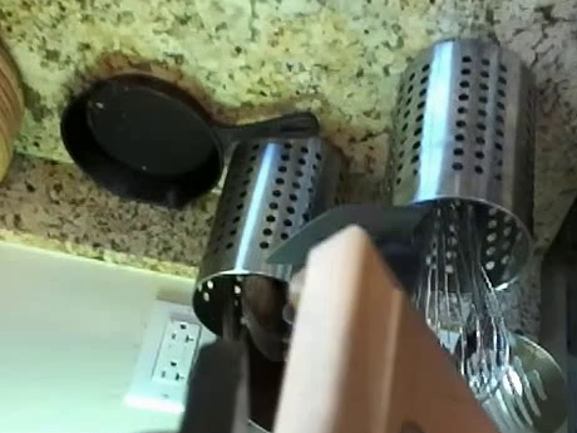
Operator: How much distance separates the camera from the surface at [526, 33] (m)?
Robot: about 0.768 m
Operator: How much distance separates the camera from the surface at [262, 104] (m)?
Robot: about 0.877 m
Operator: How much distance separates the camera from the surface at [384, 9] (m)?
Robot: about 0.775 m
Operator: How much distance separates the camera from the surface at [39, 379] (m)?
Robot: about 0.847 m
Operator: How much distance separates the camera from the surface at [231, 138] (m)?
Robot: about 0.895 m
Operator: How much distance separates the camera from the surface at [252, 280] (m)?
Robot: about 0.775 m
